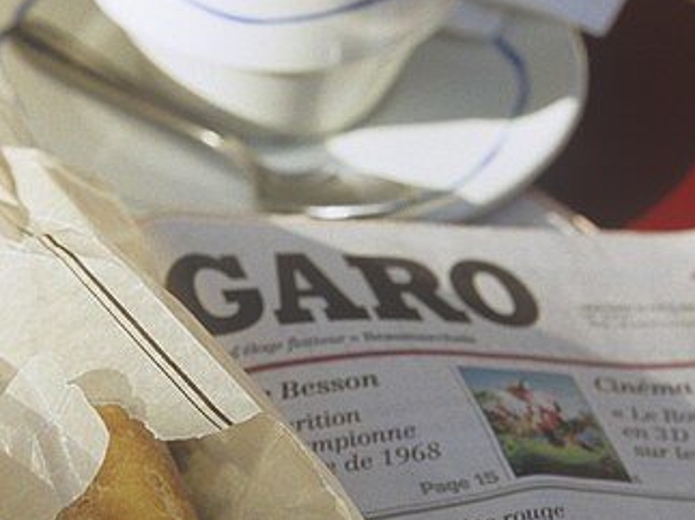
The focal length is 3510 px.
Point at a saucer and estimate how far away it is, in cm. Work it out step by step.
Location: (409, 138)
Opposite edges: (3, 63), (571, 130)
Span in the image = √((571 - 3)² + (130 - 63)²) = 572 px
Physical span ≈ 16.8 cm
Depth = focal length · physical span / span in the image = 3510 · 16.8 / 572 = 103.1 cm
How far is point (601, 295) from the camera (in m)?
0.958
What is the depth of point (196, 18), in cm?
98.1
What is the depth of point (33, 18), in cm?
105.2
